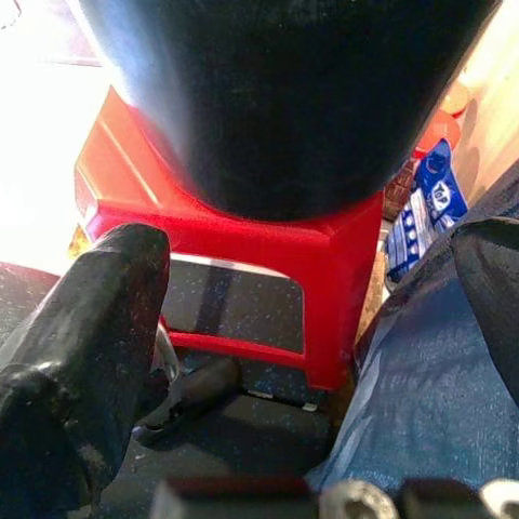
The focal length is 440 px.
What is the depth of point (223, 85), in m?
0.204
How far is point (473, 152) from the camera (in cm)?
77.0
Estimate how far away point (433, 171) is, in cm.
72.0
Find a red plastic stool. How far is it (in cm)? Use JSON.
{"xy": [125, 184], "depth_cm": 36.7}
